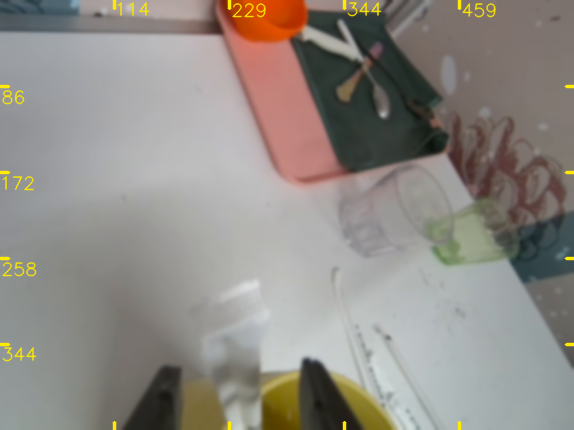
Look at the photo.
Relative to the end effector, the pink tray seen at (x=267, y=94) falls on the right.
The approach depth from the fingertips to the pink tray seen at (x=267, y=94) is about 14.8 in.
